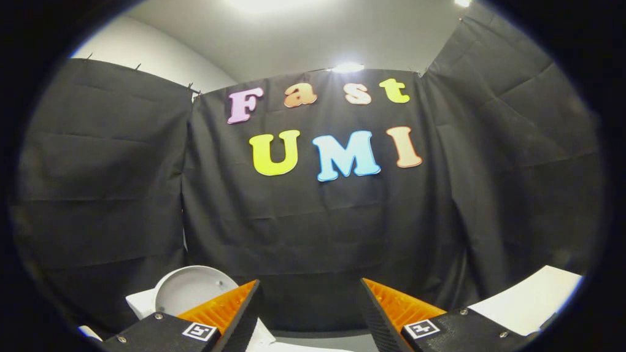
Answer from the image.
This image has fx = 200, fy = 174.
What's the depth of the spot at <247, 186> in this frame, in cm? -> Approximately 115.9 cm.
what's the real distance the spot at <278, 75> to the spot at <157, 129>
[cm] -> Approximately 108.8 cm.
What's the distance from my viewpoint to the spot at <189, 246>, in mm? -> Approximately 1039 mm.
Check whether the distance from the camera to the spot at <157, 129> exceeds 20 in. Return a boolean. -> True
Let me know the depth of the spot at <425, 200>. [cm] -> Approximately 97.4 cm.
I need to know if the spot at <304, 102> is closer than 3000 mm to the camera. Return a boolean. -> True
